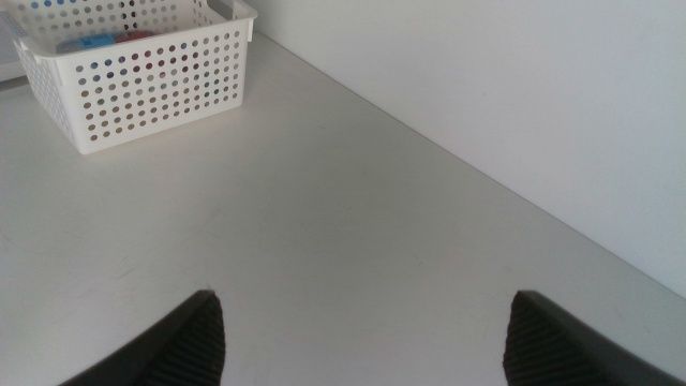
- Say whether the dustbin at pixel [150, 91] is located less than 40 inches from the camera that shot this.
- Yep
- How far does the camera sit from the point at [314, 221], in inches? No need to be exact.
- Approximately 24 inches
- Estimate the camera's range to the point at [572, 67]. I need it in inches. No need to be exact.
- Approximately 22 inches
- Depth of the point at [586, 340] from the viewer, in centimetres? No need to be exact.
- Approximately 9 centimetres
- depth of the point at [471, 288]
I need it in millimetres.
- Approximately 559 millimetres
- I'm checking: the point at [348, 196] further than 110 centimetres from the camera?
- Nope
